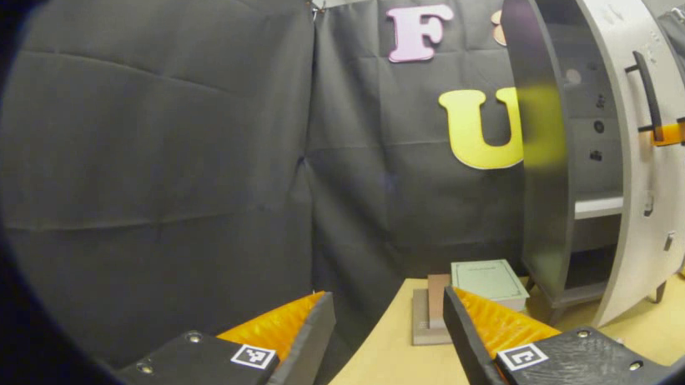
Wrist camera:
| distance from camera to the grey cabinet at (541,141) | 19 in |
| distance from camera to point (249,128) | 31 in |
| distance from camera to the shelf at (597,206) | 15 in |
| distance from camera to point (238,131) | 30 in |
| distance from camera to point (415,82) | 36 in |
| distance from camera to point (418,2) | 35 in |
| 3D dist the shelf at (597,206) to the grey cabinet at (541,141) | 9 in |
